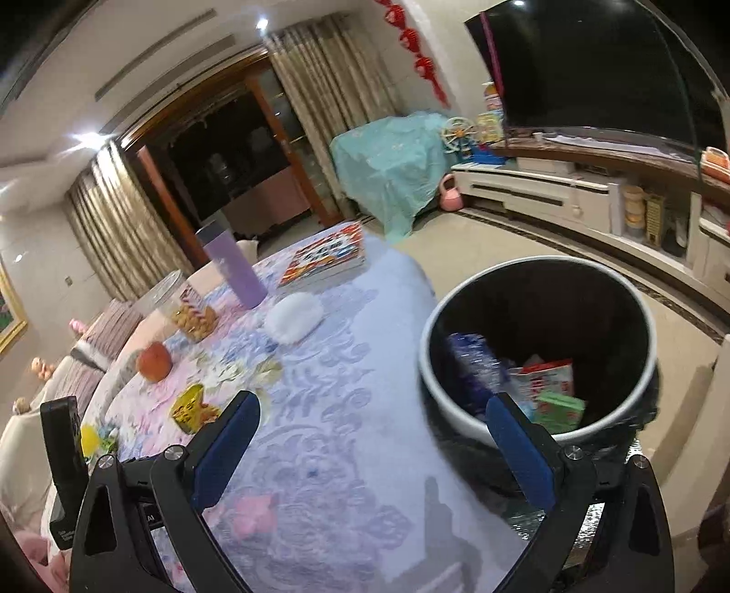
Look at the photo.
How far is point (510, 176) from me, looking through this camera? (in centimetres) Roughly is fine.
119cm

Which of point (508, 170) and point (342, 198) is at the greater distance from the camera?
Point (342, 198)

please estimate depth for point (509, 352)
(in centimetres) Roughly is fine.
31cm

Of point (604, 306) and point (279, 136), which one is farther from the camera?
Point (279, 136)

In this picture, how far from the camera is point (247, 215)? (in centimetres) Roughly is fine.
349cm

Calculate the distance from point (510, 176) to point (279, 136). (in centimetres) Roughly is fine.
218cm

